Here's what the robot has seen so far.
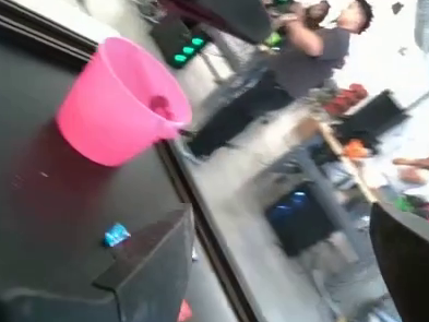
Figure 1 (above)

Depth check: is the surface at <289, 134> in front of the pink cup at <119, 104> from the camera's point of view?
no

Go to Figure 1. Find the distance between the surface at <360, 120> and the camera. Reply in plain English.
The surface at <360, 120> is at a depth of 3.22 m.

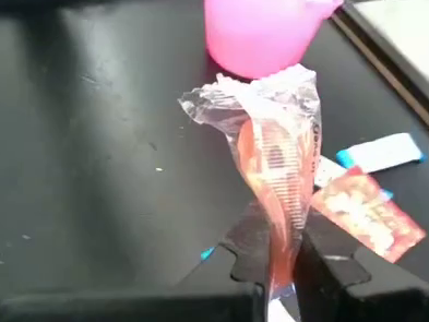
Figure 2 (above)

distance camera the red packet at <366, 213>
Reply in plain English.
In camera coordinates, the red packet at <366, 213> has a depth of 0.29 m.

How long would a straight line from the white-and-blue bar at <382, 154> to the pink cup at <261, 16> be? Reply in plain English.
The white-and-blue bar at <382, 154> and the pink cup at <261, 16> sit about 0.18 m from each other.

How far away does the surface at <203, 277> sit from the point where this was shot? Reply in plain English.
The z-distance from the camera to the surface at <203, 277> is 0.06 m.

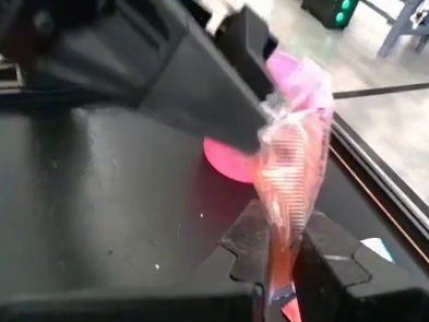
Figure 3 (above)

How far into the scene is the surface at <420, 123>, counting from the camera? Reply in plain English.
Measured from the camera, the surface at <420, 123> is 2.33 m away.

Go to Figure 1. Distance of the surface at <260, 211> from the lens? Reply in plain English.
Relative to the camera, the surface at <260, 211> sits at a depth of 3.07 m.

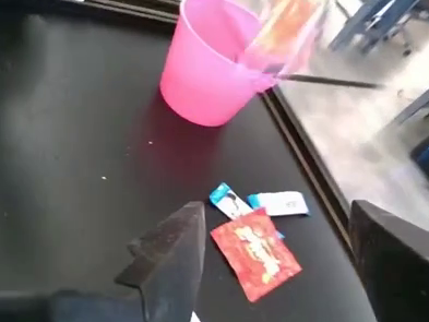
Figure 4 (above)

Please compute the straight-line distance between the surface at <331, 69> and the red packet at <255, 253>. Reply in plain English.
In the real scene, the surface at <331, 69> and the red packet at <255, 253> are separated by 2.85 m, point to point.

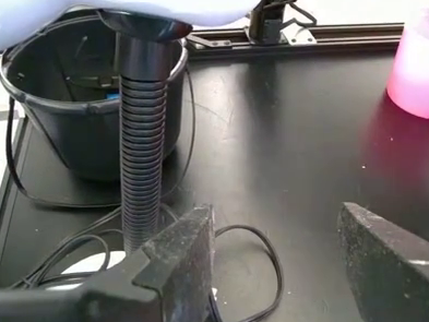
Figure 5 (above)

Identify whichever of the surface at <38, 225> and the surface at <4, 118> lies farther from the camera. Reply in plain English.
Of the surface at <38, 225> and the surface at <4, 118>, the one farther from the camera is the surface at <4, 118>.

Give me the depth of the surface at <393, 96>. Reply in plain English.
The distance from the camera to the surface at <393, 96> is 0.53 m.

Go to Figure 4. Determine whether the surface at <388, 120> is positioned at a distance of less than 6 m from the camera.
yes

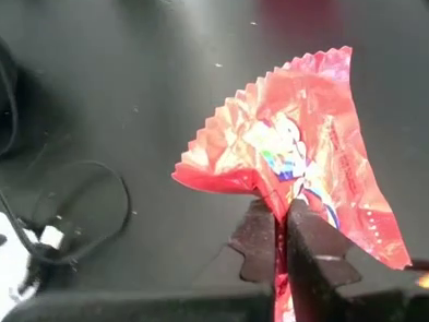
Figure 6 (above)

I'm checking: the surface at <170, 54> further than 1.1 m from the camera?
no

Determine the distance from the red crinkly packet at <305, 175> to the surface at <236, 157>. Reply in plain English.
The surface at <236, 157> lies at a distance from the red crinkly packet at <305, 175> of about 0.02 m.

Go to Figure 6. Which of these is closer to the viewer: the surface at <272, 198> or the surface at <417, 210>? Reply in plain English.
Of the surface at <272, 198> and the surface at <417, 210>, the one in front from the camera's view is the surface at <272, 198>.

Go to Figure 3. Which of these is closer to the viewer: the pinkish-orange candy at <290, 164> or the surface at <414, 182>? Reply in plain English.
Looking at the pinkish-orange candy at <290, 164> and the surface at <414, 182>, the camera sits closer to the pinkish-orange candy at <290, 164>.

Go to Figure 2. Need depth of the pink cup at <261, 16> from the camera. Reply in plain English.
The range from the camera to the pink cup at <261, 16> is 0.32 m.

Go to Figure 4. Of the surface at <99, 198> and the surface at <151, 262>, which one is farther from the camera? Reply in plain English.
Of the surface at <151, 262> and the surface at <99, 198>, the one with the larger depth is the surface at <99, 198>.

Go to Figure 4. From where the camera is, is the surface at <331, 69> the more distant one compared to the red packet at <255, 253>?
yes

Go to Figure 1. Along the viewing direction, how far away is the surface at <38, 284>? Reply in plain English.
The image puts the surface at <38, 284> at a depth of 0.32 m.

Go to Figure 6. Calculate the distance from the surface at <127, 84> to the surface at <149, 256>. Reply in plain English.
The 3D distance between the surface at <127, 84> and the surface at <149, 256> comes to 0.21 m.

